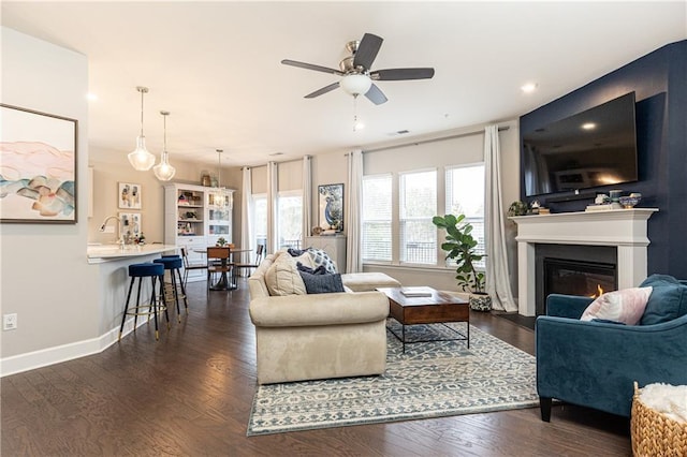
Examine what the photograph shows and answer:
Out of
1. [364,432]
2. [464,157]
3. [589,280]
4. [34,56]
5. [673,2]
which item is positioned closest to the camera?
[364,432]

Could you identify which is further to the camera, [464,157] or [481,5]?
[464,157]

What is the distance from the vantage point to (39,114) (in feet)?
9.80

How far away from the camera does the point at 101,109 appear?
4.65 meters

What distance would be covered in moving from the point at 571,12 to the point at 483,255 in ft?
10.6

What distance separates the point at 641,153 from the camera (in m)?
3.37

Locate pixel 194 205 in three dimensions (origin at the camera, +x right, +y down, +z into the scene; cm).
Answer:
(-347, -54, 807)

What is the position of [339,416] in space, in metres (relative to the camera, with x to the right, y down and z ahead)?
(-0.02, 1.18, 2.16)

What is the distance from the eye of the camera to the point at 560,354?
2057 millimetres

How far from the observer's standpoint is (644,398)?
173 cm

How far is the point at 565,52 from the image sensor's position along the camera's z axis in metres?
3.17

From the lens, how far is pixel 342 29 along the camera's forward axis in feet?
9.14

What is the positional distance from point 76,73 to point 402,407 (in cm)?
397

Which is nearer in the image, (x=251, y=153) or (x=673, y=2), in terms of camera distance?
(x=673, y=2)

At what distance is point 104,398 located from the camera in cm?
242

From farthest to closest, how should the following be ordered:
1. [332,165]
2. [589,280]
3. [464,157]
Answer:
[332,165]
[464,157]
[589,280]

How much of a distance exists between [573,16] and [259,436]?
3641mm

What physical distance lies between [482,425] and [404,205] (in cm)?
454

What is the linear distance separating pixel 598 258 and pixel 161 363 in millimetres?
4607

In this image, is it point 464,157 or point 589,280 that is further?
point 464,157

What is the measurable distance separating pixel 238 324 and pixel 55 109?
112 inches

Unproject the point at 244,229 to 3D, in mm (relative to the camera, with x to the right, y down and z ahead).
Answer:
(-2470, 13, 8594)

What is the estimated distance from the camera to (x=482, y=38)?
2.94 meters
